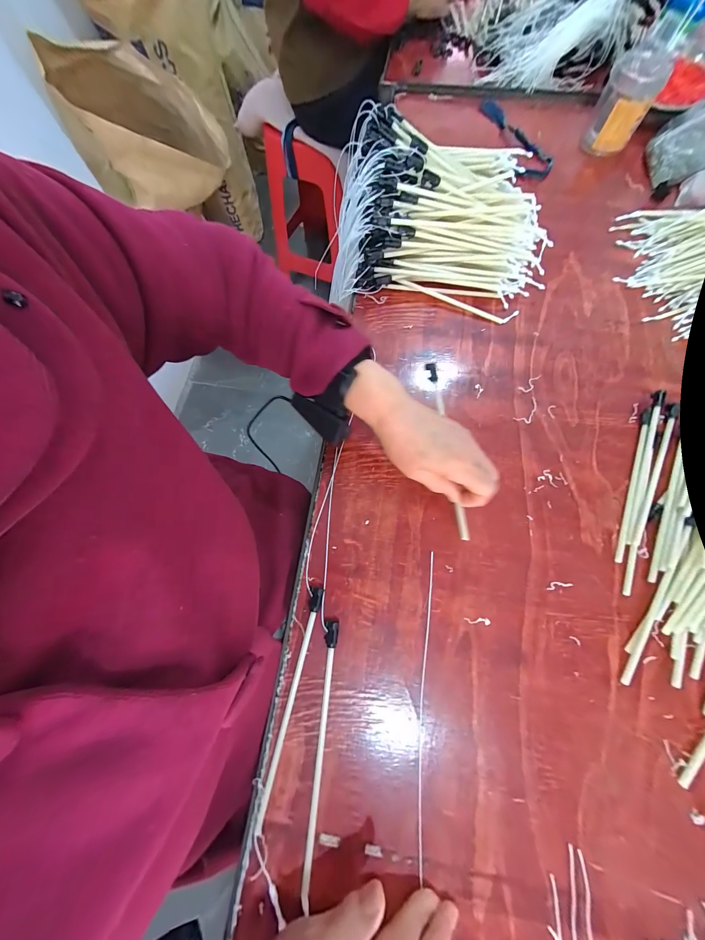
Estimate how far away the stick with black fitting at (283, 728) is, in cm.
28.4
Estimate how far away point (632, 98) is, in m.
0.469
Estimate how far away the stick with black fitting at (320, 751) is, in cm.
27.2
